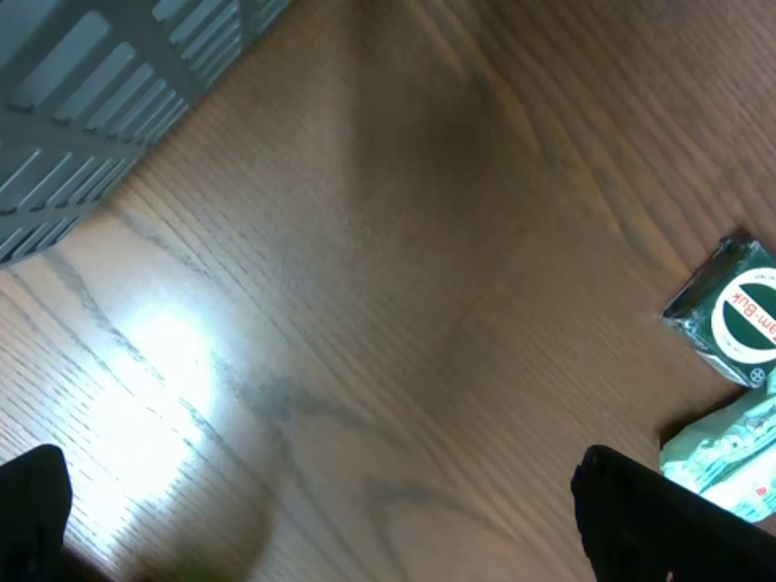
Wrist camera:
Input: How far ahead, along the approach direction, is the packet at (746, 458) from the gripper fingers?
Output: approximately 15.9 centimeters
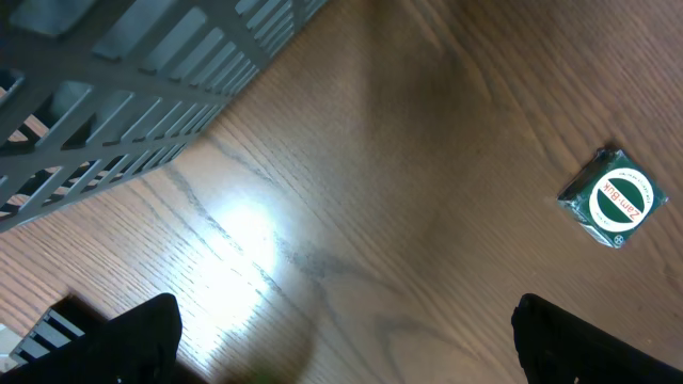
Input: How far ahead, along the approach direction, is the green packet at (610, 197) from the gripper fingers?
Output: approximately 19.9 centimeters
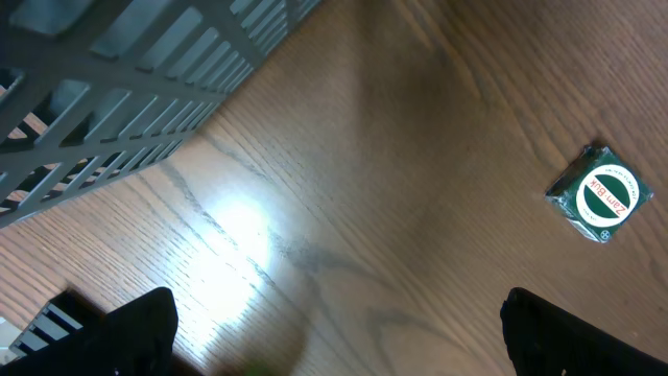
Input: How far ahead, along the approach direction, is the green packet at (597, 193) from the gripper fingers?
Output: approximately 19.9 centimeters
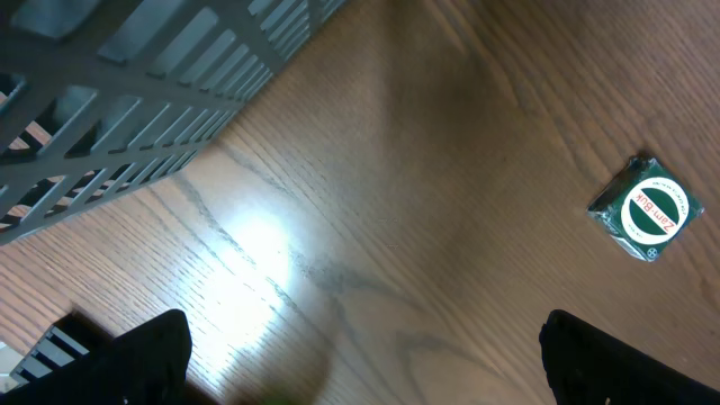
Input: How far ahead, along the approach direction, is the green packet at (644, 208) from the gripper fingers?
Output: approximately 19.9 centimeters
